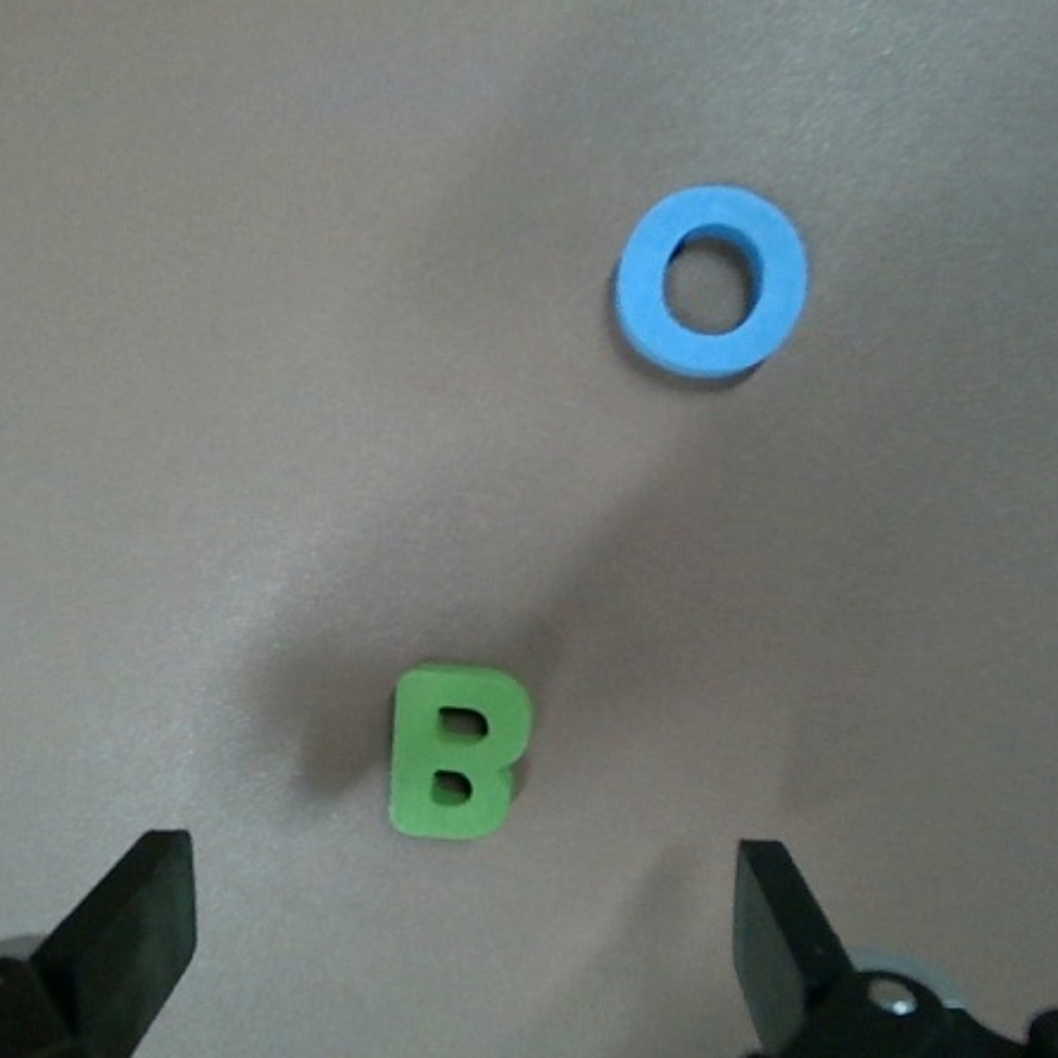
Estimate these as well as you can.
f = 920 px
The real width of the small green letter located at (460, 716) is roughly 2.4 centimeters.
